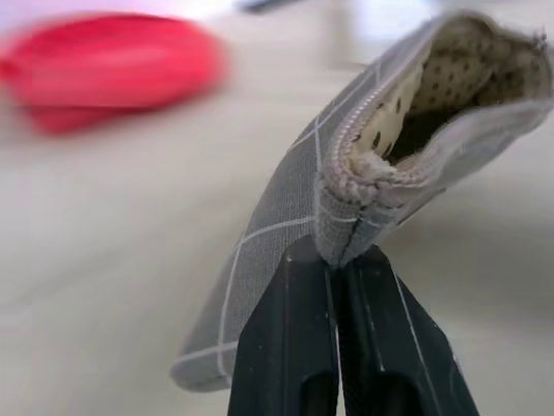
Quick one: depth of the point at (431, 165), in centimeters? 6.7 cm
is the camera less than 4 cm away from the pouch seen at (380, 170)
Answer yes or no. No
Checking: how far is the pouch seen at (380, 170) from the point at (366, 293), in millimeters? 20 mm
